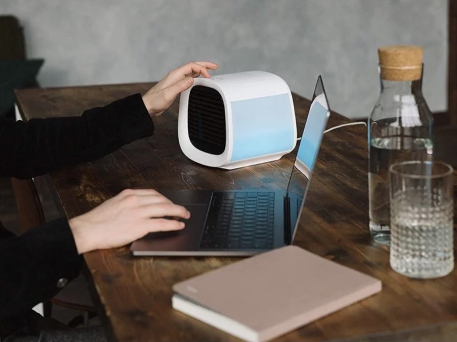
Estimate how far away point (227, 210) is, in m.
1.799
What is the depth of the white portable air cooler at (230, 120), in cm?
217.1
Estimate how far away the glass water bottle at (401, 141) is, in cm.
171.5
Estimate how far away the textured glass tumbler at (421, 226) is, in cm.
159.6
